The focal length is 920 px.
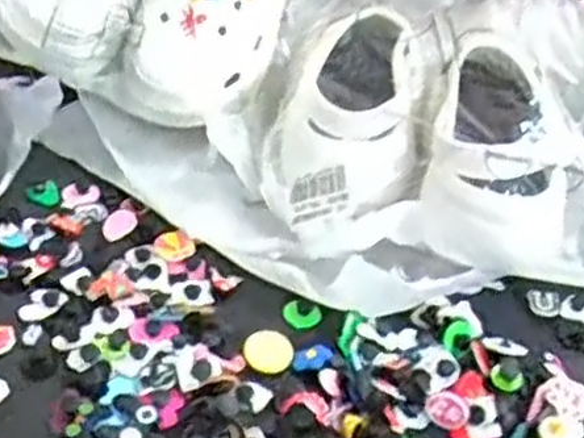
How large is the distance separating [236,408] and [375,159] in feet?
0.710

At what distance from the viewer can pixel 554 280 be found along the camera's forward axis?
0.605 meters

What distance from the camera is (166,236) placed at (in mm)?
644

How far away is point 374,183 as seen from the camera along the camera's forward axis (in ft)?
2.096

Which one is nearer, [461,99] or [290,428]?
[290,428]

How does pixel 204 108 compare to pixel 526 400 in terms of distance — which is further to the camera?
pixel 204 108

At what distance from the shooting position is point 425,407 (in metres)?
0.536

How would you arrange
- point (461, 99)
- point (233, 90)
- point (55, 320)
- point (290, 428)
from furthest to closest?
point (233, 90) → point (461, 99) → point (55, 320) → point (290, 428)

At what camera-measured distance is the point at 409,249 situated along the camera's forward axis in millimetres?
605

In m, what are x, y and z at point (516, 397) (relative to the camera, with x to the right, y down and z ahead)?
(0.131, 0.104, 0.540)

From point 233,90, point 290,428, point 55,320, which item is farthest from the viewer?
point 233,90

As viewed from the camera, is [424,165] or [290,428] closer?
[290,428]

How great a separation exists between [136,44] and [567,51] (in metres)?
0.344

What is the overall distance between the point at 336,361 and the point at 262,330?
0.169 ft

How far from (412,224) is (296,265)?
3.22 inches

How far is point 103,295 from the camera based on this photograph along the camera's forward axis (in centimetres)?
58.9

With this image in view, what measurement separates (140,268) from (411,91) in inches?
10.13

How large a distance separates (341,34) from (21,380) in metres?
0.346

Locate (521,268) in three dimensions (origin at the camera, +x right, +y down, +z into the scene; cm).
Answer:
(15.2, 3.3, 60.8)

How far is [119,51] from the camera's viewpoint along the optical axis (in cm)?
72.3

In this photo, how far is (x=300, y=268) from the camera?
0.606 metres

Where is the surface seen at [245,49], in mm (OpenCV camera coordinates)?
(-36, -132, 714)

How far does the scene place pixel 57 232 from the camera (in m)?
0.645
